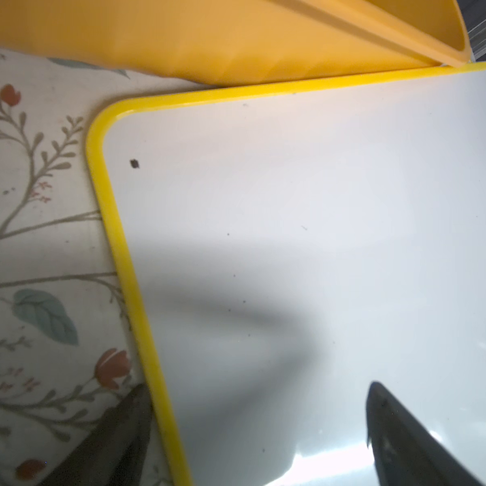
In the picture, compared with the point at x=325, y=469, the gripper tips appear higher.
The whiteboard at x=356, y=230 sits 8.1 centimetres from the gripper's fingertips.
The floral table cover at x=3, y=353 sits 8.0 centimetres from the gripper's fingertips.
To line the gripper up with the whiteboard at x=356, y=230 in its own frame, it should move 4.7 centimetres right and 3.4 centimetres up.
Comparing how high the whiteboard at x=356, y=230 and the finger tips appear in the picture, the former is higher.
